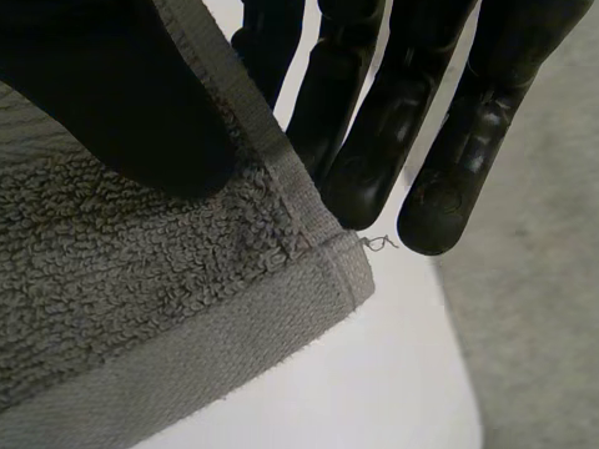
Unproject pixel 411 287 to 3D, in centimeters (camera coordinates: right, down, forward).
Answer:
(12.3, 7.0, 54.8)

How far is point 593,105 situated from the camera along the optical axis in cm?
50.4

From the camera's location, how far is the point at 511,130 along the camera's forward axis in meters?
0.54

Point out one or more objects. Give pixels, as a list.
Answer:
- towel (74,308)

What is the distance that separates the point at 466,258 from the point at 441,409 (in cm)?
17.7

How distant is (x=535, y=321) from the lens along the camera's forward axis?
1.875ft

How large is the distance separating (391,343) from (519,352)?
19.8cm

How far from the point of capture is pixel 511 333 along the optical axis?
58.7cm

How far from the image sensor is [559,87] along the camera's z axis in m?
0.51

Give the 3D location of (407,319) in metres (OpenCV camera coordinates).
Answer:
(0.115, 0.102, 0.526)

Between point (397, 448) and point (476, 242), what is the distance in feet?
0.84

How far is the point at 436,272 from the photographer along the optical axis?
1.992 feet

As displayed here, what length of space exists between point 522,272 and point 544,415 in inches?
7.11

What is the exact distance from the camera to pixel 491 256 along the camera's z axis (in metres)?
0.58

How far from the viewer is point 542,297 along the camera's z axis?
562 millimetres
